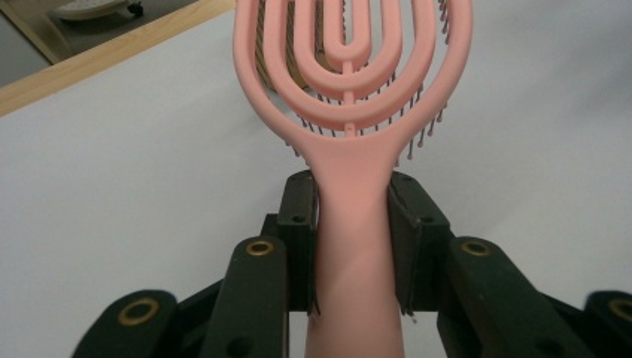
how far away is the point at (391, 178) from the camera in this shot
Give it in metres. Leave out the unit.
0.086
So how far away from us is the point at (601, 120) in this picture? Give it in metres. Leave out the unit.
0.223
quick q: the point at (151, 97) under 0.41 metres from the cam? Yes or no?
yes
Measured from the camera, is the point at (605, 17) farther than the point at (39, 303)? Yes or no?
yes
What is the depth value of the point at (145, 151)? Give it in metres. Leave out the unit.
0.254
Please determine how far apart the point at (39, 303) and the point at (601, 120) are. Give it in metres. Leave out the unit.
0.384
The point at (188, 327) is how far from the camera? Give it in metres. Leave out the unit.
0.064
